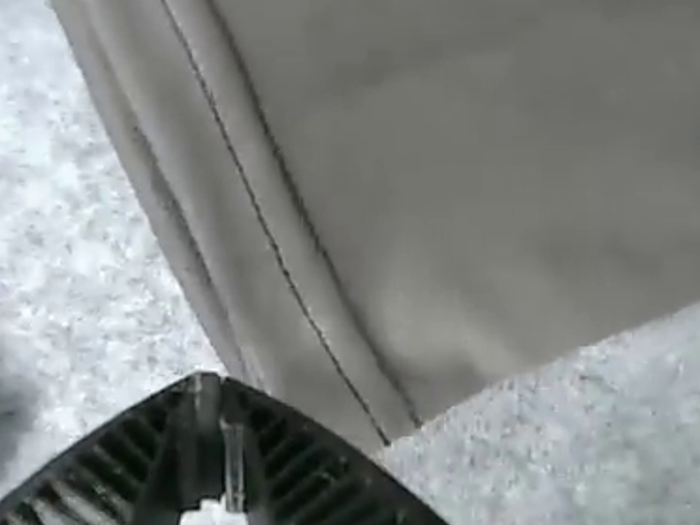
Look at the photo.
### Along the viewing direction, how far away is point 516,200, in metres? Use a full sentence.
Looking through the camera, point 516,200 is about 0.154 metres away.

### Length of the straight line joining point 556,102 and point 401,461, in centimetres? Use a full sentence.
Point 556,102 and point 401,461 are 7.3 centimetres apart.

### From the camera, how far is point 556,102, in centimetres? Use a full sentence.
In camera coordinates, point 556,102 has a depth of 14.9 centimetres.

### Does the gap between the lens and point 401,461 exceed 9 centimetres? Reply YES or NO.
YES

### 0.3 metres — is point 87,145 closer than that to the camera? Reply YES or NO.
YES

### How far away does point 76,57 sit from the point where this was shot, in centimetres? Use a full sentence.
The distance from the camera to point 76,57 is 14.2 centimetres.

